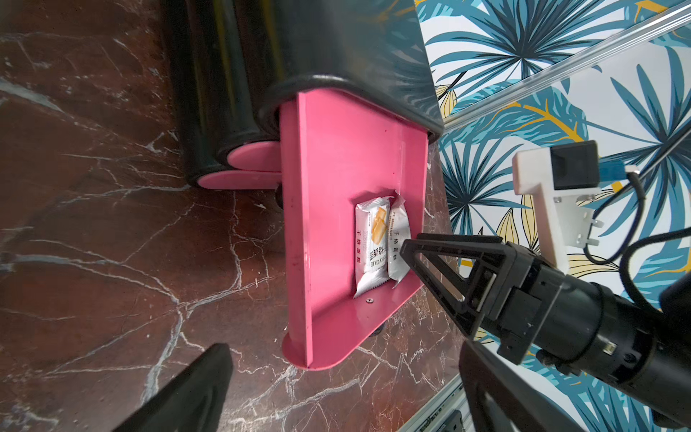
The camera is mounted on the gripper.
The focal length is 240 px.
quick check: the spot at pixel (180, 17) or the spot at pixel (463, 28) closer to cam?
The spot at pixel (180, 17)
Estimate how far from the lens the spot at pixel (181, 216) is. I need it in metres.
About 0.216 m
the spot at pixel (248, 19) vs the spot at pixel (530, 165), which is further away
The spot at pixel (530, 165)
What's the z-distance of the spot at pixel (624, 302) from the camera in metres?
About 0.167 m
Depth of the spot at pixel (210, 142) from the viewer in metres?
About 0.172 m
